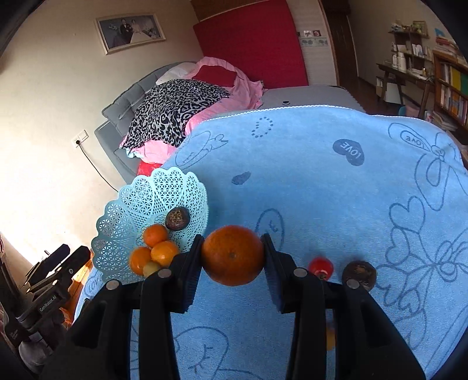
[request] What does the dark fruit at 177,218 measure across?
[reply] 4.2 centimeters
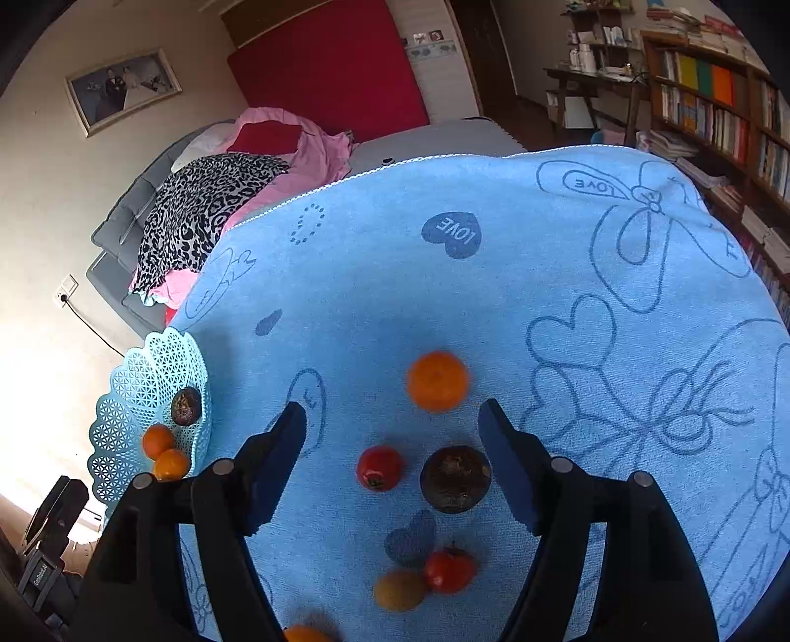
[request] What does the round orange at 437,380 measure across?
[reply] 3.9 centimeters
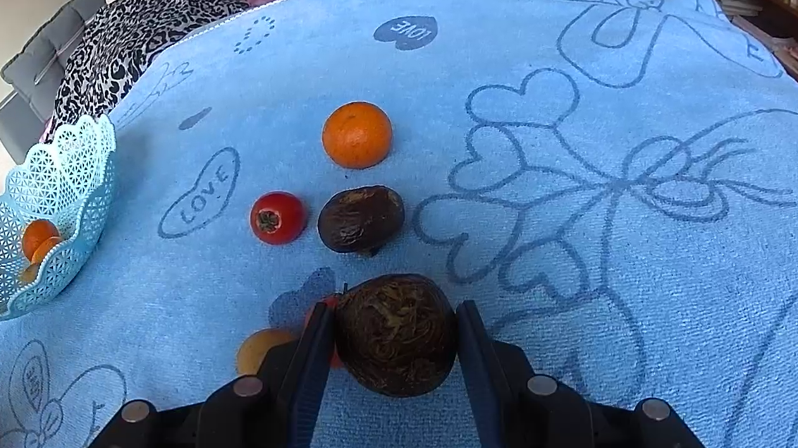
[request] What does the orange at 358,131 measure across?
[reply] 4.0 centimeters
